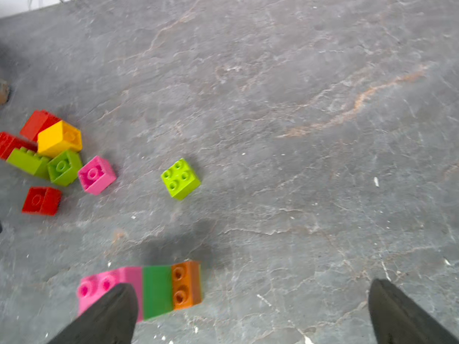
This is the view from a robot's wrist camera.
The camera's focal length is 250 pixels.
Q1. Would the orange brick at (186, 270) lead if the pink brick at (97, 176) and the orange brick at (186, 270) got reeled in toward the camera together? Return JSON.
A1. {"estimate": "yes"}

Q2. To extend this photo's scene beyond the gripper, continuing away from the orange brick at (186, 270), should I add canvas on the right or left edge? Return JSON.
A2. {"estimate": "right"}

Q3. If a horizontal line swept up the image from its bottom edge, which would it touch first, the orange brick at (186, 270) or the pink brick at (97, 176)? Return JSON.
A3. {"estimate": "the orange brick"}

Q4. If you subtract the horizontal image position of the pink brick at (97, 176) from that of the orange brick at (186, 270), measured from the left edge, is the result positive? Return JSON.
A4. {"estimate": "yes"}

Q5. If I flick the green brick at (157, 274) sideways toward whichever left-or-right border of the image is farthest, does it go right or left? Return JSON.
A5. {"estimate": "right"}

Q6. Suppose the image is mirrored top-to-bottom; is the pink brick at (97, 176) then positioned lower in it than the green brick at (157, 274)? Return JSON.
A6. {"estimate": "yes"}

